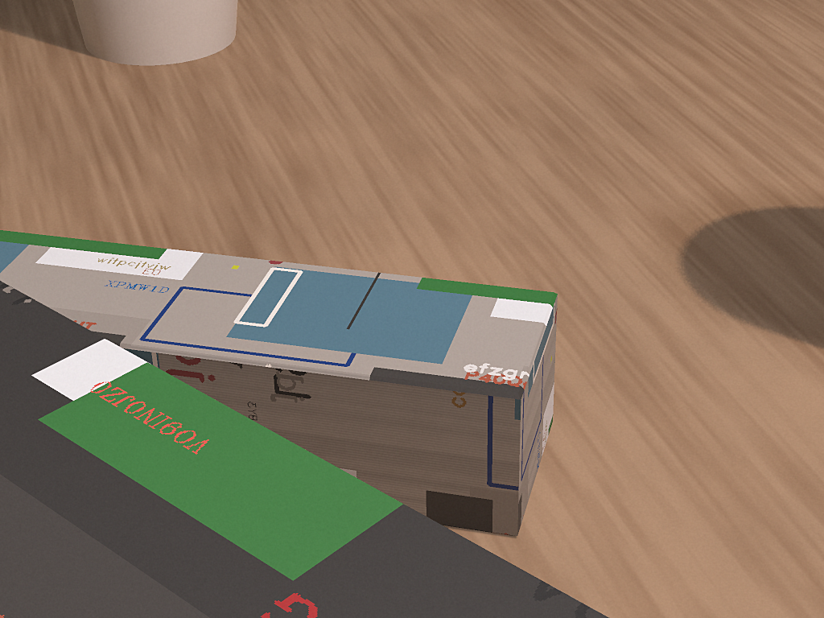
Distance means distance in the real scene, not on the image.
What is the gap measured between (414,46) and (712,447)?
0.921ft

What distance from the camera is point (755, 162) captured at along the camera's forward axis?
49.5 centimetres

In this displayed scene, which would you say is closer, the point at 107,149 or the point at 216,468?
the point at 216,468

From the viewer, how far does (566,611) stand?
0.181m

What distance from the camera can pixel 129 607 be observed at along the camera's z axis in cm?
18.3

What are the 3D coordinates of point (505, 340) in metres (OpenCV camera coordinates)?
(0.021, 0.007, 0.329)

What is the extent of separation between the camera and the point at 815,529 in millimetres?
331

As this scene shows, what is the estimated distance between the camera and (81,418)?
0.218 meters

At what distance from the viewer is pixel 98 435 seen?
21.5cm

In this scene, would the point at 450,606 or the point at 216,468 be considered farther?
the point at 216,468

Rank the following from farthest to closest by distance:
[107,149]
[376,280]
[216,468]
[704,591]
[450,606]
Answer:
[107,149] > [376,280] > [704,591] > [216,468] > [450,606]

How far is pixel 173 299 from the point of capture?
347 millimetres

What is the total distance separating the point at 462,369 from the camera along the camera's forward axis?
32.0 centimetres

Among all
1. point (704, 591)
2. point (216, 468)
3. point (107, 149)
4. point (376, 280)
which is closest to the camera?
point (216, 468)

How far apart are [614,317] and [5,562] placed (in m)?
0.246

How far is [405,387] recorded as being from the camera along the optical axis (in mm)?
317

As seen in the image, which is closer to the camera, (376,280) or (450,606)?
(450,606)

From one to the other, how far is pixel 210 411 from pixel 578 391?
17.6 cm

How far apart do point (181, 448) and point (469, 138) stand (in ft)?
1.043

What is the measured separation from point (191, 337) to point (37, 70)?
11.01 inches

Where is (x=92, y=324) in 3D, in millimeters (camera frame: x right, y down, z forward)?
(-72, 4, 338)

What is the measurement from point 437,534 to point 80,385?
0.212 ft

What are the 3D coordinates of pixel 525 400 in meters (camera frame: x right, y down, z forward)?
(0.024, 0.019, 0.317)
